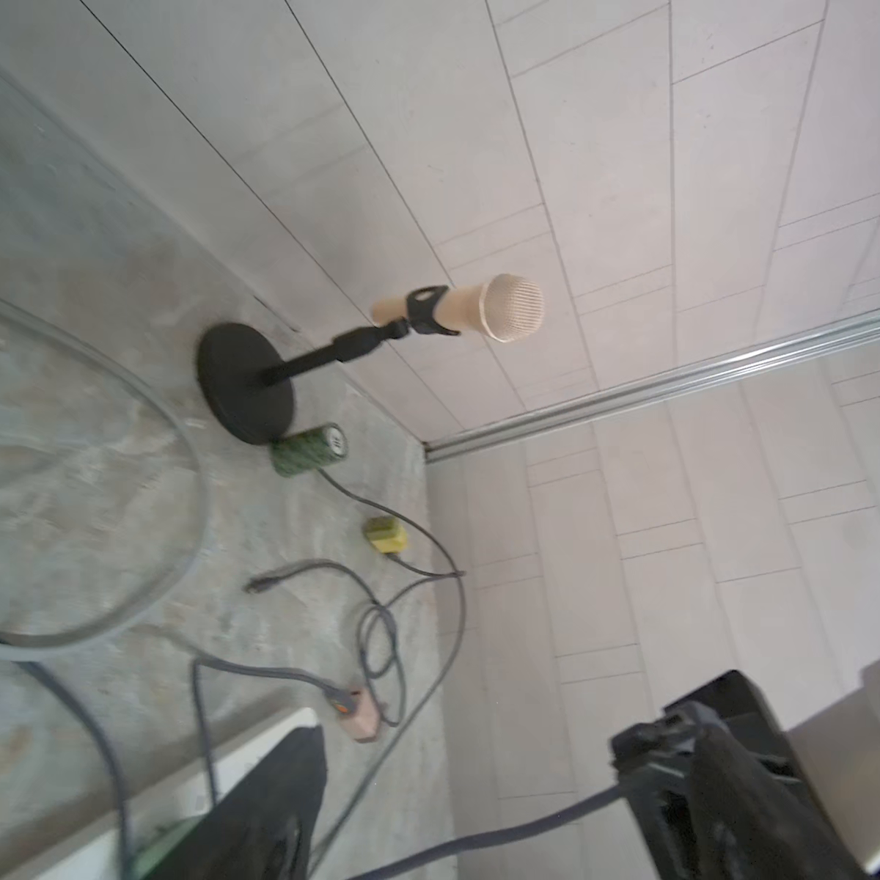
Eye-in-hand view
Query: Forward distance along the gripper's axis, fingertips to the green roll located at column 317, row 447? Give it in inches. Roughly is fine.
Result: 15 in.
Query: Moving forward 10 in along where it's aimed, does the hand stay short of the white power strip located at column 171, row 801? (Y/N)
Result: N.
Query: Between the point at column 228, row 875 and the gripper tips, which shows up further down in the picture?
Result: The point at column 228, row 875.
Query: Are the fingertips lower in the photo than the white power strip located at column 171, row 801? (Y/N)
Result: N.
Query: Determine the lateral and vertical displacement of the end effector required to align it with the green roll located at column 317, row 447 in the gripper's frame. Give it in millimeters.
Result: Left 185 mm, down 119 mm.
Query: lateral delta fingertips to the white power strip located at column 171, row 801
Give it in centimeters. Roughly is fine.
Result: Left 21 cm.
